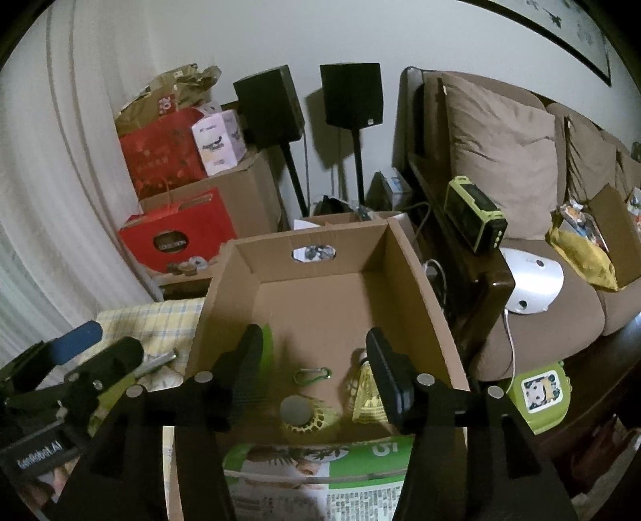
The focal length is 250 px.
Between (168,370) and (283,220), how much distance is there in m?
0.699

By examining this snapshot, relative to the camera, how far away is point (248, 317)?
328mm

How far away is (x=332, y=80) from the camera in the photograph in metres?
0.589

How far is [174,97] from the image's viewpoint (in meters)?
0.432

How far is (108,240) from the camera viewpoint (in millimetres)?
433

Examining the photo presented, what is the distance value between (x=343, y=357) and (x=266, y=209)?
517 millimetres

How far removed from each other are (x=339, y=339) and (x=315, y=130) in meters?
0.825

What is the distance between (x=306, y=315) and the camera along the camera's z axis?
1.077 feet

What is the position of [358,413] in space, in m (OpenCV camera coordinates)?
(0.046, 0.150, 0.217)

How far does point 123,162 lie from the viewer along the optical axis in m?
0.492

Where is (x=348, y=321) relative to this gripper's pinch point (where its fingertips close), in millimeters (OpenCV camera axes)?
(43, 35, 182)

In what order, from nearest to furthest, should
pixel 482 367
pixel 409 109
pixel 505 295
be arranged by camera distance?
1. pixel 505 295
2. pixel 482 367
3. pixel 409 109

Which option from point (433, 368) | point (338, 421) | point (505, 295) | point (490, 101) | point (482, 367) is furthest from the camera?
point (490, 101)

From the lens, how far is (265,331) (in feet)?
1.041

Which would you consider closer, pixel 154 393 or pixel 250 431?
pixel 154 393

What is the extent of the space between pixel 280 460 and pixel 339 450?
0.139 feet

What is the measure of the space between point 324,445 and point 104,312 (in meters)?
0.532

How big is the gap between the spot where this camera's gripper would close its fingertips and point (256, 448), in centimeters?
11.2

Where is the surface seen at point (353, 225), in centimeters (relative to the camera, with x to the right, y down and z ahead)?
(5.2, -5.3, 31.6)

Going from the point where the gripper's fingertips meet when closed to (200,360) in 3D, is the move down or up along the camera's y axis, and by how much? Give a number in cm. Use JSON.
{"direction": "down", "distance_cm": 5.2}

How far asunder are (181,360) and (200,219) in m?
0.361

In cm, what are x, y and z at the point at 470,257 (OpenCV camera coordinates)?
(28.3, -1.5, 38.3)

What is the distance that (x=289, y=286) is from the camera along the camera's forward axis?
14.58 inches

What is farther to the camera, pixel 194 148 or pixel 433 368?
pixel 194 148

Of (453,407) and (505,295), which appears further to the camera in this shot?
(505,295)

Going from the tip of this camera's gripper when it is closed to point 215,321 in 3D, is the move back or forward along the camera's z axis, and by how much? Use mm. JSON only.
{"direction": "forward", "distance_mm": 115}

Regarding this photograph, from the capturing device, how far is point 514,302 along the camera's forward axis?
414mm
